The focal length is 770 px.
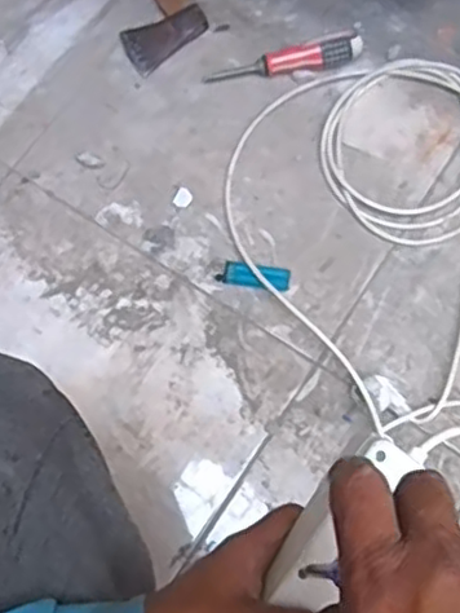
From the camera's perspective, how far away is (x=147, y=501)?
2.469 feet

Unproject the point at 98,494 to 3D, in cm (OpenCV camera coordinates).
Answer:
(-7.6, 10.9, 44.6)

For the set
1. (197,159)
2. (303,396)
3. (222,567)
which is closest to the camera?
(222,567)

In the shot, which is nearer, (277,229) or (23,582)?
(23,582)

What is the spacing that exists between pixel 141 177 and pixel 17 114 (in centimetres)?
16.5

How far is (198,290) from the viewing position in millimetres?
807

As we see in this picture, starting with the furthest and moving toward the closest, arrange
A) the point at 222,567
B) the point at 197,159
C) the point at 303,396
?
the point at 197,159 > the point at 303,396 > the point at 222,567

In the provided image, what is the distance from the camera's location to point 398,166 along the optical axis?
0.844m

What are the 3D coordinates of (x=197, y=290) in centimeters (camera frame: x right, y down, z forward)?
(-3.4, -1.7, 80.7)

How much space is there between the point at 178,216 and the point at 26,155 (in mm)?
185

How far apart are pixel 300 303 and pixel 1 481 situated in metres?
0.454

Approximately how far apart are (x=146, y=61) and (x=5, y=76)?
162 mm

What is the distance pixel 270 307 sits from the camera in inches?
31.39

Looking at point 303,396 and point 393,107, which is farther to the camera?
point 393,107

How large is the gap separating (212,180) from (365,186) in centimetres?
16.6

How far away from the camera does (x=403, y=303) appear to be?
2.620 feet

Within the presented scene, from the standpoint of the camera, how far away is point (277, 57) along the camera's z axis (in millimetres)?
868

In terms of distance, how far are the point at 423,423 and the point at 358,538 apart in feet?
1.706

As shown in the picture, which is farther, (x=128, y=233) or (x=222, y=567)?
(x=128, y=233)

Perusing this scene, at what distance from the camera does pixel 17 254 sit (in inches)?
32.30

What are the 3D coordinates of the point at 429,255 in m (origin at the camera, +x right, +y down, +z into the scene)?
(0.210, -0.054, 0.813)

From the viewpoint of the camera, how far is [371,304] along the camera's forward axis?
80.0 cm

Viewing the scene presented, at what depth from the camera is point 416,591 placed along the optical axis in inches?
9.13
